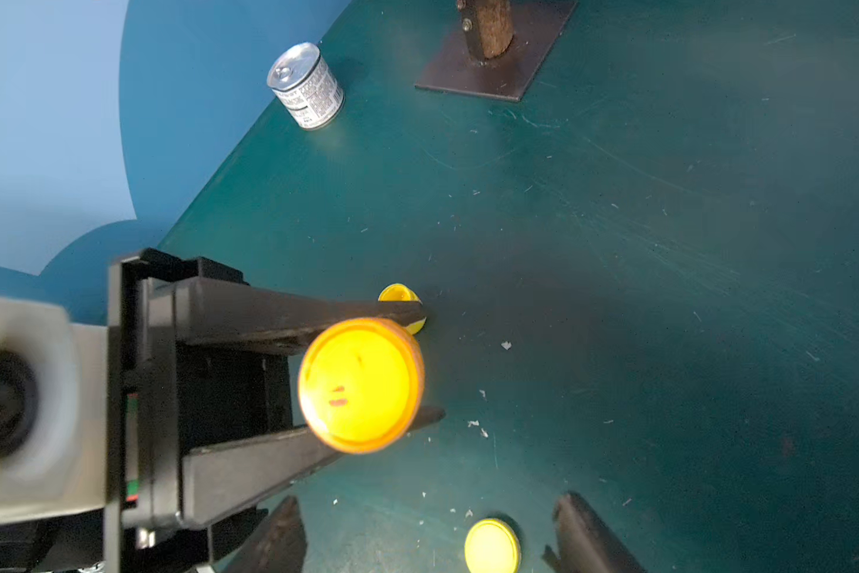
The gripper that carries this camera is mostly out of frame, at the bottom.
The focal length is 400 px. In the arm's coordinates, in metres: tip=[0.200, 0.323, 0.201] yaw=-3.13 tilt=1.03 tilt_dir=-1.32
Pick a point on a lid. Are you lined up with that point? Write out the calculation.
Lid: pixel (360, 385)
Where the gripper would land if lowered vertically: (531, 539)
Gap right in the picture ≈ -0.012 m
Gap up in the picture ≈ 0.029 m
Picture right, in the arm's axes = (cos(yaw), sin(yaw)) = (cos(-3.13), sin(-3.13)) = (-1.000, -0.012)
Picture up, in the arm's axes = (-sin(yaw), cos(yaw)) = (0.012, -1.000)
Move = gap right * picture right + gap up * picture up = -0.012 * (-1.000, -0.012) + 0.029 * (0.012, -1.000) = (0.012, -0.029) m
Target = tip + move = (0.200, 0.323) + (0.012, -0.029) = (0.212, 0.294) m
Length of the move = sqrt(0.012^2 + (-0.029)^2) = 0.031 m
Lined up (within 0.02 m)? 0.031 >= 0.02, so no
